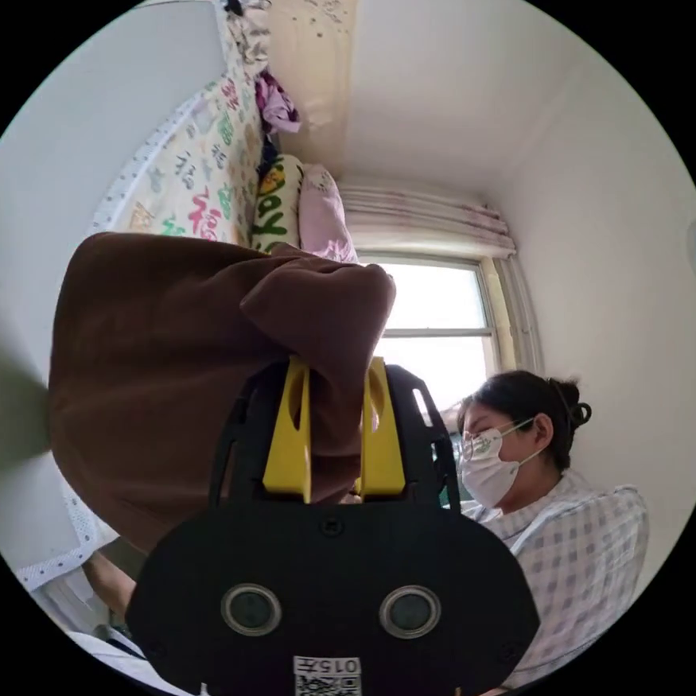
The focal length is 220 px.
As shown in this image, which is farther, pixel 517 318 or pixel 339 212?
pixel 517 318

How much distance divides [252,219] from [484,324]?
2.317m

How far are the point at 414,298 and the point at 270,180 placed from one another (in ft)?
5.196

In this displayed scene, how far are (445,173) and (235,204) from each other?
222.1cm

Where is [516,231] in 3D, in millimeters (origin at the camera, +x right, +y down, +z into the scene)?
(1888, -1284, 1884)

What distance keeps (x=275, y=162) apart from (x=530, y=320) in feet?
8.770

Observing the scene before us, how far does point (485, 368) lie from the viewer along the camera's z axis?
2068 mm

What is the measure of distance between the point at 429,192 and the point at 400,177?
0.346 meters

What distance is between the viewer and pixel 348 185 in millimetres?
1804

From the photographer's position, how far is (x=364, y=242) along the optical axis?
1.835m

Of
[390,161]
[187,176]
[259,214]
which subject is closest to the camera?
[187,176]

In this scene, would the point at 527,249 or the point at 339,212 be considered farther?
the point at 527,249

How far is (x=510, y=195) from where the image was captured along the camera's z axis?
5.864 feet

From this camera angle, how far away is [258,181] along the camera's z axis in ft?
3.741

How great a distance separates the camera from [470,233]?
6.103 feet

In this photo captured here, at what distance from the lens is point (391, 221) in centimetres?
177.6

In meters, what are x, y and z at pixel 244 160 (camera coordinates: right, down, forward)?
(-0.538, -1.010, 0.864)

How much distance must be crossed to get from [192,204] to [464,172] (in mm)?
2629

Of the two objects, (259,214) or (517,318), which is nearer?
(259,214)

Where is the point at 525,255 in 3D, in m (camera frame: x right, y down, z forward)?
(1.921, -0.990, 1.856)

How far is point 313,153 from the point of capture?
1549mm

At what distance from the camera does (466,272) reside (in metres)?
2.221

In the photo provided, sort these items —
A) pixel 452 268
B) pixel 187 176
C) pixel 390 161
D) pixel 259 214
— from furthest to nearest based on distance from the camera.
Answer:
1. pixel 452 268
2. pixel 390 161
3. pixel 259 214
4. pixel 187 176
